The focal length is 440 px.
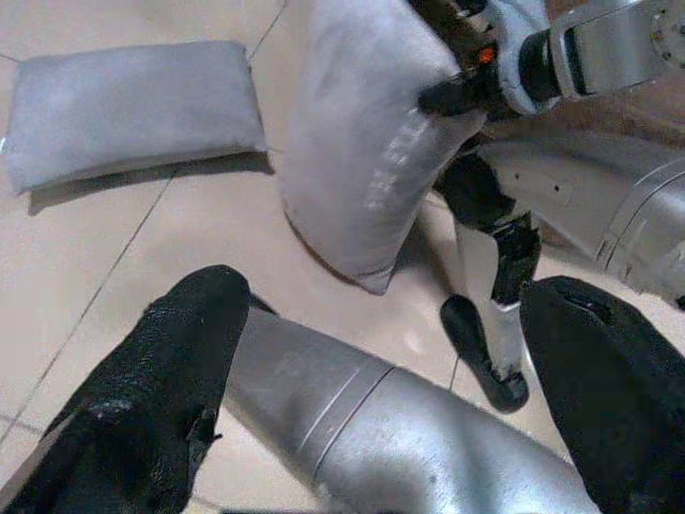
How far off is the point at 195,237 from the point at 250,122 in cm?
20.8

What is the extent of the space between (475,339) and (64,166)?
2.261ft

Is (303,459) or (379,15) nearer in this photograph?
(303,459)

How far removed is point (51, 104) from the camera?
2.153 feet

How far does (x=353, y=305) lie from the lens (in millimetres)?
697

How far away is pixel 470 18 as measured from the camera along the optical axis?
350 mm

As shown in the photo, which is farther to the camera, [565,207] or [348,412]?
[565,207]

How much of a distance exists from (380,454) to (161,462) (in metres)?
0.162

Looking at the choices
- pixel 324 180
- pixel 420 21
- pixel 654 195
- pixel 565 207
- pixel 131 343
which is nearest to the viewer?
pixel 131 343

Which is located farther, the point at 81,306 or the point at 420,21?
the point at 81,306

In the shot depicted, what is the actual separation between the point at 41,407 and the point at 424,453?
623mm

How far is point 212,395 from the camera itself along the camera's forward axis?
74 millimetres

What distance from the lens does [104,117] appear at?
661mm

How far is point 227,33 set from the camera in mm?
872

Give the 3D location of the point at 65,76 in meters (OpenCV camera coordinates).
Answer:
(-0.442, -0.283, 0.671)

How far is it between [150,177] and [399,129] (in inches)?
19.55

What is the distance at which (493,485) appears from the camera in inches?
7.39

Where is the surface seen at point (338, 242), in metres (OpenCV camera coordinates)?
(-0.015, -0.022, 0.635)

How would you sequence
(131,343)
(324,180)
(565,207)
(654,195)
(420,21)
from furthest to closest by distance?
(324,180) > (420,21) > (565,207) > (654,195) > (131,343)

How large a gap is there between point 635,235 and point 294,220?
49.0cm

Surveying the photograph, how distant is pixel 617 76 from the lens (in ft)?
0.838

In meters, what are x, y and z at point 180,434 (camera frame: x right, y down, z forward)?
(-0.026, 0.027, 0.066)

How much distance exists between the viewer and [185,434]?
2.65 inches
